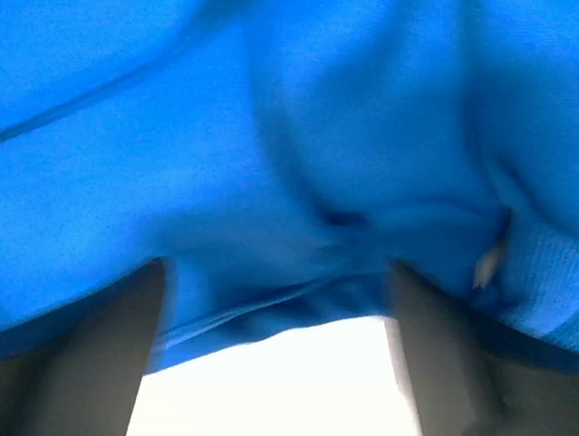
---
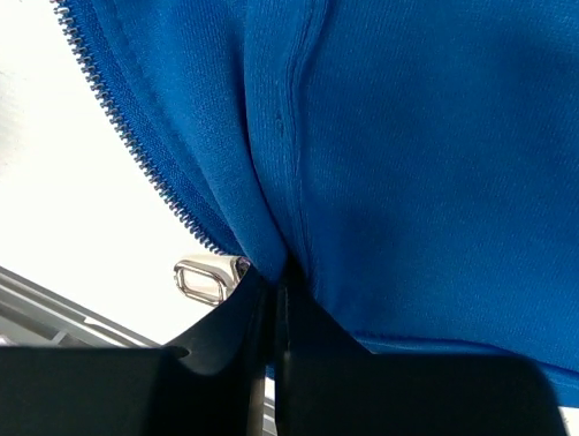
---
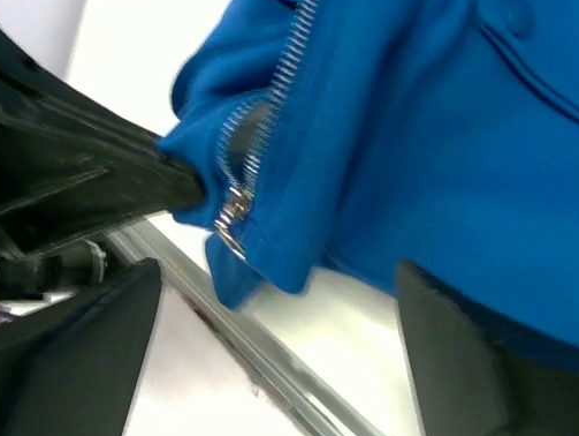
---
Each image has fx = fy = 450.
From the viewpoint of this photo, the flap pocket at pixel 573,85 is 183 millimetres away.
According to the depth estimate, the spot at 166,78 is 507 millimetres from the camera.
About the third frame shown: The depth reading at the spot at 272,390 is 364 millimetres.
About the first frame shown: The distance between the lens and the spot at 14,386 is 66 millimetres.
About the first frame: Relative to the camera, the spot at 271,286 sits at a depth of 182 millimetres.
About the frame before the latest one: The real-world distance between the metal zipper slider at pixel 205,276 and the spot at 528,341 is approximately 115 millimetres.
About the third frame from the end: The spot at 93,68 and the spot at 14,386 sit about 107 millimetres from each other.
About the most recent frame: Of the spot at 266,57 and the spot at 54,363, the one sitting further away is the spot at 266,57.
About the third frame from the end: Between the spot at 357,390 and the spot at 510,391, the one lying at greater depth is the spot at 357,390.
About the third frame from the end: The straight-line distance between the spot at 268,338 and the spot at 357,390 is 48 millimetres.
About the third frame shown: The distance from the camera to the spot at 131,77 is 564 millimetres.
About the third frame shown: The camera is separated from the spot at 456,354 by 95 millimetres.
